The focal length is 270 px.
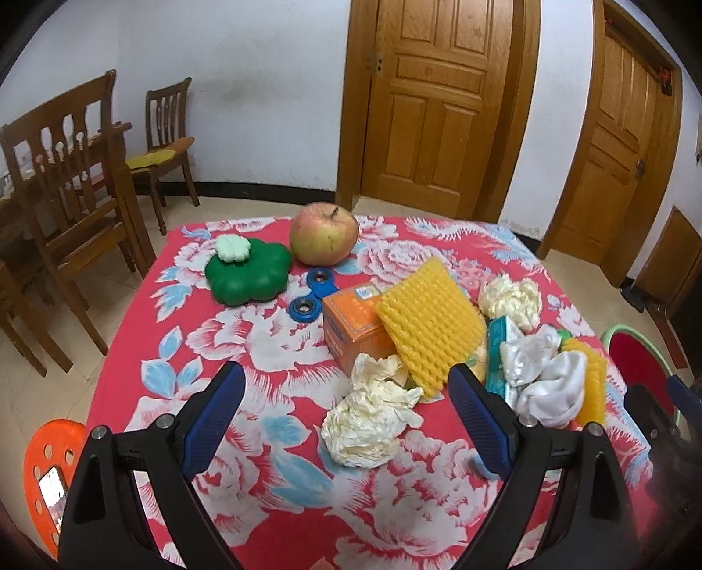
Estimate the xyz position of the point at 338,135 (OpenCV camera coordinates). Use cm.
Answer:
(-5.0, -84.4, 130.3)

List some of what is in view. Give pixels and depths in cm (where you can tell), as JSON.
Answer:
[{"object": "blue fidget spinner", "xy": [313, 294], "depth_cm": 25.6}, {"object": "phone", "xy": [52, 491]}, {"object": "orange box", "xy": [351, 320], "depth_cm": 17.7}, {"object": "yellow foam fruit net", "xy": [431, 322]}, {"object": "apple", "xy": [324, 235], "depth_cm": 25.8}, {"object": "green clover-shaped box", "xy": [248, 274], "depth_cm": 24.6}]

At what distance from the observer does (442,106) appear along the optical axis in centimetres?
124.5

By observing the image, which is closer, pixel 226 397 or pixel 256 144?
pixel 226 397

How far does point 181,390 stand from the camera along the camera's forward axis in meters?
0.175

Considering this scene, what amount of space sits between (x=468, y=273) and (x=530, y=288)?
97 millimetres

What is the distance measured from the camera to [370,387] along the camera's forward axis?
0.155m

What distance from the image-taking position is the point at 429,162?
4.931 ft

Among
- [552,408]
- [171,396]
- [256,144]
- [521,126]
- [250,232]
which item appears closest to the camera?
[552,408]

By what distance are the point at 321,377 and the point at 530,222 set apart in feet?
5.445

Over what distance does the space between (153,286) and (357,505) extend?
30.0 centimetres

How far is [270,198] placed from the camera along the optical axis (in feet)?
5.422

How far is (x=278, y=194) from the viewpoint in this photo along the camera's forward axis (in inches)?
63.98

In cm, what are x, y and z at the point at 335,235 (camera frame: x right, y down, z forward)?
(-1.1, -5.4, 26.0)

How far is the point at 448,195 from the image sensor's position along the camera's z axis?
1.588 m

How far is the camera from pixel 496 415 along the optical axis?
7.1 centimetres

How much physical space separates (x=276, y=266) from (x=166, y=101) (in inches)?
72.23

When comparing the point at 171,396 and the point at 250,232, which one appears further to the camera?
the point at 250,232
